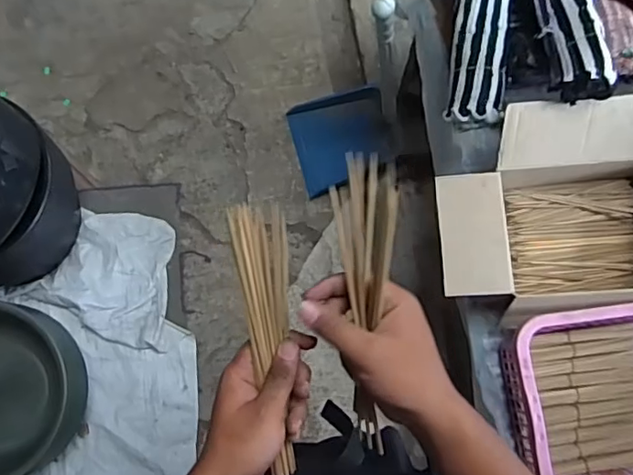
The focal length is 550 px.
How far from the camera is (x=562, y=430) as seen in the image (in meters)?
0.966

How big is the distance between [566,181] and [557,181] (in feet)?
0.056

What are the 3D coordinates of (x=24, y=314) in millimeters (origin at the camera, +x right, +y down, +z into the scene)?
(-638, 169, 1135)

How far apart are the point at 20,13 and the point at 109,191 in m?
0.585

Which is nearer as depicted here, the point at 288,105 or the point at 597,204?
the point at 597,204

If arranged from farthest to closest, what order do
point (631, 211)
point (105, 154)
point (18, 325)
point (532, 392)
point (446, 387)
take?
point (105, 154)
point (18, 325)
point (631, 211)
point (532, 392)
point (446, 387)

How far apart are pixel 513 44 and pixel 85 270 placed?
1037mm

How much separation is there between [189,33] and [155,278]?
69.5cm

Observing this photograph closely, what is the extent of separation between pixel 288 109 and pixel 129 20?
1.698 ft

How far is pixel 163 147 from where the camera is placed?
1.469 metres

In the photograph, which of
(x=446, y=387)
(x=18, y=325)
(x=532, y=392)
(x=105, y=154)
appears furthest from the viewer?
(x=105, y=154)

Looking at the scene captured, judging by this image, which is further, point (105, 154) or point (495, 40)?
point (105, 154)

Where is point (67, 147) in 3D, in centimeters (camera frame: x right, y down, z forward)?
(-66.4, -23.8, 142.5)

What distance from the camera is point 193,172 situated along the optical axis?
1457 mm

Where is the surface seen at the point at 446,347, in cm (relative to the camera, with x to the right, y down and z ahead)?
(32.9, 28.7, 143.1)

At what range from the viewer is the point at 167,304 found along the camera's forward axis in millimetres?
1346

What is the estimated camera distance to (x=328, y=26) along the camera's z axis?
1628 millimetres

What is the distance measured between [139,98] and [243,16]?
373 mm

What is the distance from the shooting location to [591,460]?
96.2 centimetres

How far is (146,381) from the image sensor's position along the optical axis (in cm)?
129.9

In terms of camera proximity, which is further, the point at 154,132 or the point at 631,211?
the point at 154,132

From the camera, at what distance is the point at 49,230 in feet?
3.834

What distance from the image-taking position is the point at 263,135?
4.916 feet
